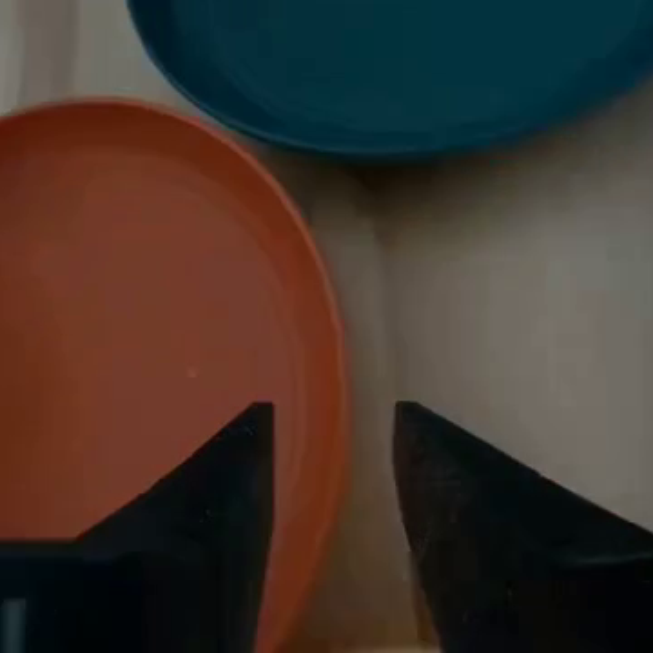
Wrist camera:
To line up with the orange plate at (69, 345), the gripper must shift left.
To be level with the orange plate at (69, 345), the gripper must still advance 0.09 metres.
